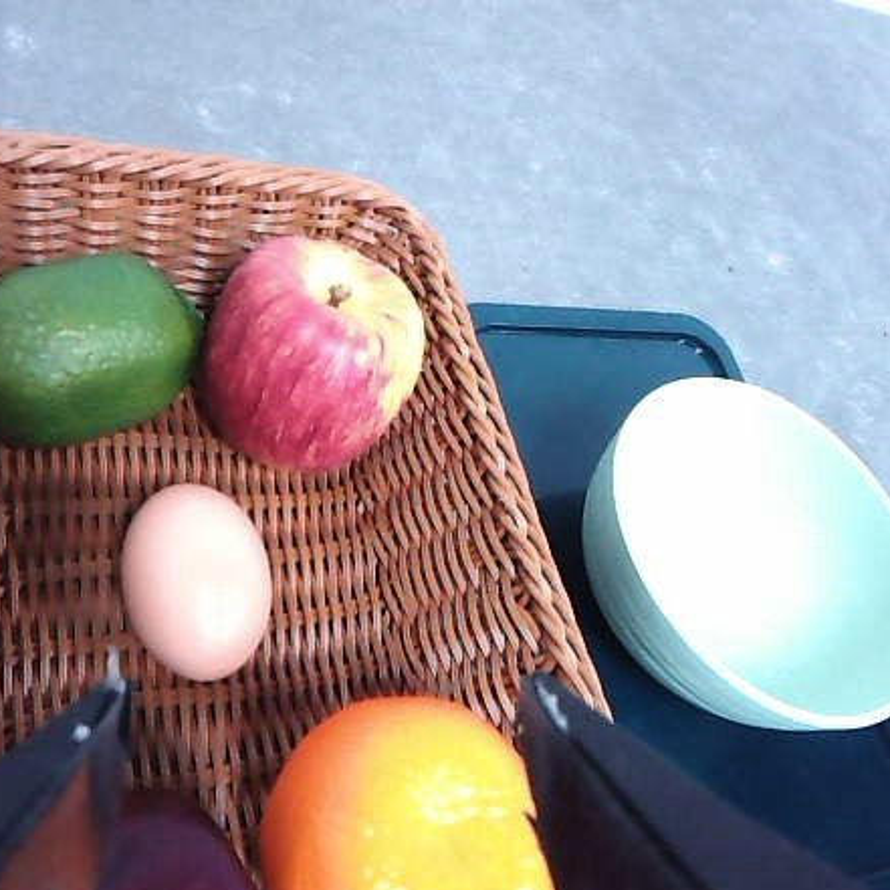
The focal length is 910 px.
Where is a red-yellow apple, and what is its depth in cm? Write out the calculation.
Location: (315, 334)
Edge pixels: (258, 459), (360, 255)
Apparent size = √((360 - 258)² + (459 - 255)²) = 228 px
Physical size ≈ 7.5 cm
Depth = focal length × physical size / apparent size = 910 × 7.5 / 228 = 29.9 cm
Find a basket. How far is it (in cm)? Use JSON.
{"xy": [414, 570], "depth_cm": 31.5}
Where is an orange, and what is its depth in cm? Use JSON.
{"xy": [400, 856], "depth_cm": 22.1}
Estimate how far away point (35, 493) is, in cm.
29.2
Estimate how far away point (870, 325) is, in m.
0.537
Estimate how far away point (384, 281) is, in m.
0.301
